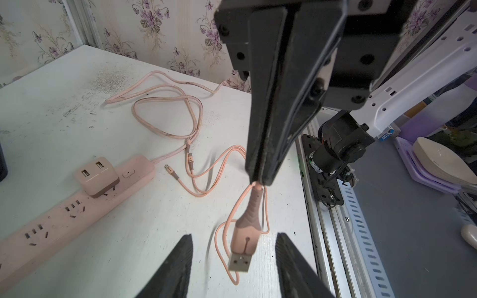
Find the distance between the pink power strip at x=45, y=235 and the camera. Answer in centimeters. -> Approx. 21.6 cm.
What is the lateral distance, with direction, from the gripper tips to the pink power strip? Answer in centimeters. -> Left by 24.6 cm.
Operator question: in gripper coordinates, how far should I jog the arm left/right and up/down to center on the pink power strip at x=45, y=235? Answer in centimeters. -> Left by 24.6 cm, down by 10.5 cm.
